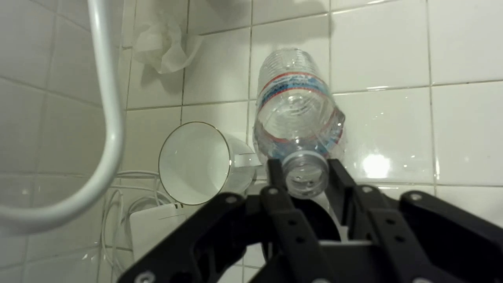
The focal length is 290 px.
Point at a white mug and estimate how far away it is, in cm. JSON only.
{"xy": [208, 160], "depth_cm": 37.9}
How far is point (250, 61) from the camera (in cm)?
40.9
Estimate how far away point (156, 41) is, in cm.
45.8
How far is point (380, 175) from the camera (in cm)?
32.9
